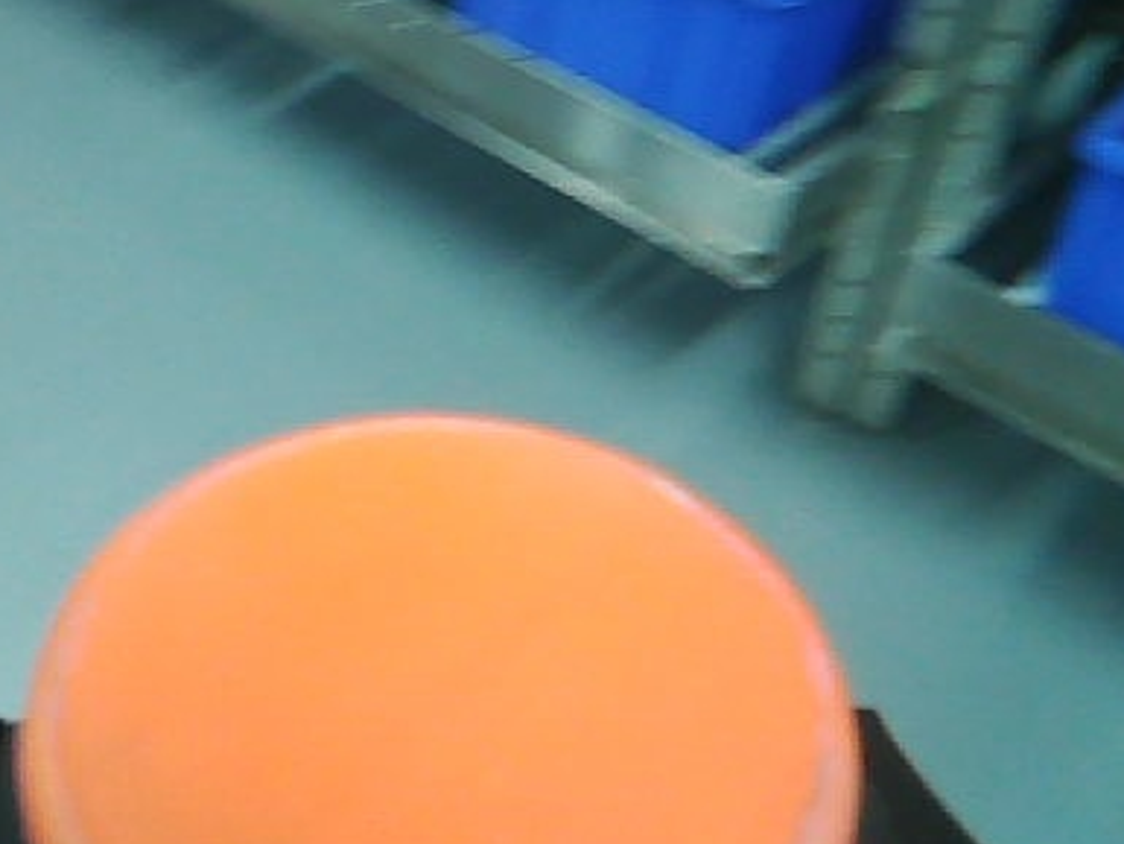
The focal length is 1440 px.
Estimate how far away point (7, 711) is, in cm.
125.3
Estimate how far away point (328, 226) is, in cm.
170.4
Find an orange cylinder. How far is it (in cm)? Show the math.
Pixel: (439, 728)
Edge pixels: (18, 788), (859, 788)
Size in pixels = 859 - 18 = 841 px
Physical size ~ 4.9 cm
Distance = focal length * physical size / size in pixels = 1440 * 4.9 / 841 = 8.4 cm
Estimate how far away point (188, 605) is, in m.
0.094
